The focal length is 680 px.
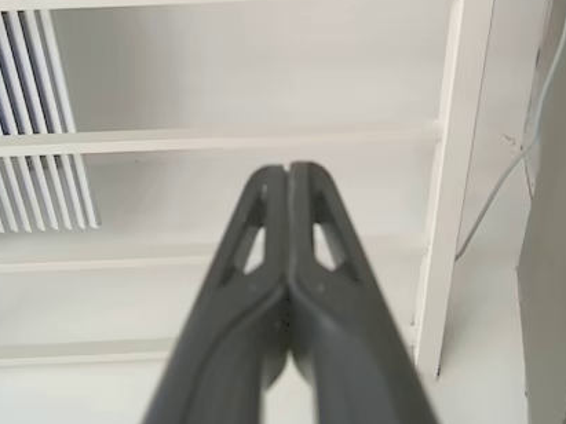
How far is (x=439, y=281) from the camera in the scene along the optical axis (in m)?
1.010

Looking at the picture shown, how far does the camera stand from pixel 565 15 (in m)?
0.870

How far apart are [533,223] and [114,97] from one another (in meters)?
0.690

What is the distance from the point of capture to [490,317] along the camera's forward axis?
1.154 metres

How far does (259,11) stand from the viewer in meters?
0.996

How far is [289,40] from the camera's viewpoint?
102.7 cm

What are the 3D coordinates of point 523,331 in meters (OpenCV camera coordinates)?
(0.393, 0.193, 1.145)

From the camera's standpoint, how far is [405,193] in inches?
45.72

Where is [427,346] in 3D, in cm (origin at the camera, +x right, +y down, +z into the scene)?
(22.5, 20.8, 109.9)

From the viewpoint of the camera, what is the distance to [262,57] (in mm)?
1040

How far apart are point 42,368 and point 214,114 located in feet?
1.700

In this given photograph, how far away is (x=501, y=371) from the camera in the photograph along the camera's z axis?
1148 mm

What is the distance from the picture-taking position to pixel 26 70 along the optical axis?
0.877m

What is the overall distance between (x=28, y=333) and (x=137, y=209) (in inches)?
10.88

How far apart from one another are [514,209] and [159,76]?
2.063 ft

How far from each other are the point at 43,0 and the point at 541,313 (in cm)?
83.9

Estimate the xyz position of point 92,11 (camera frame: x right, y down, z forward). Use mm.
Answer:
(-287, -300, 983)
